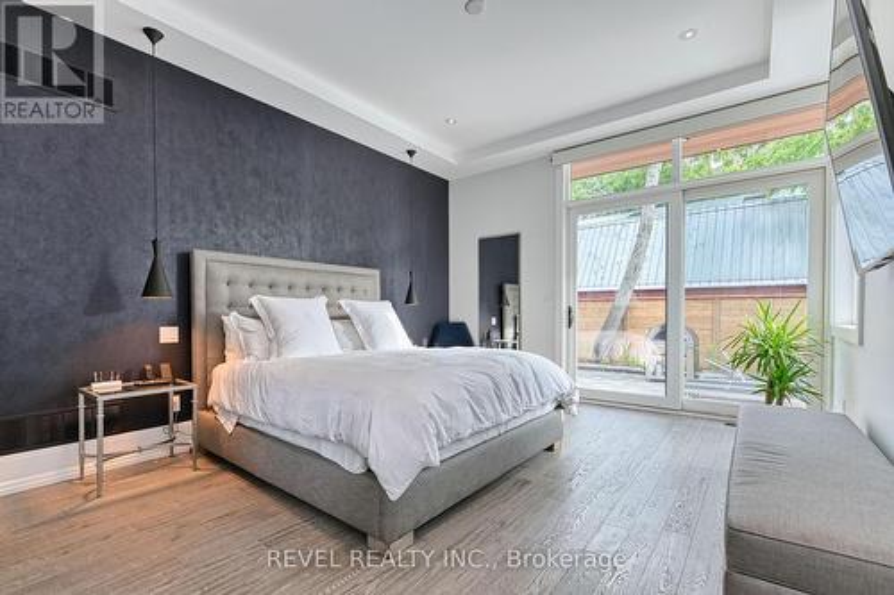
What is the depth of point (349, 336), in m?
3.797
